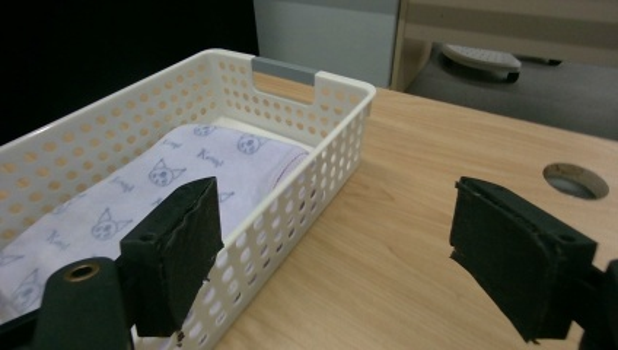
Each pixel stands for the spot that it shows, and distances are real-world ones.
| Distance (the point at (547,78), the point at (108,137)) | 1886 mm |
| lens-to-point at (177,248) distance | 68 mm |
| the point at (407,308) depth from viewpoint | 210 mm |
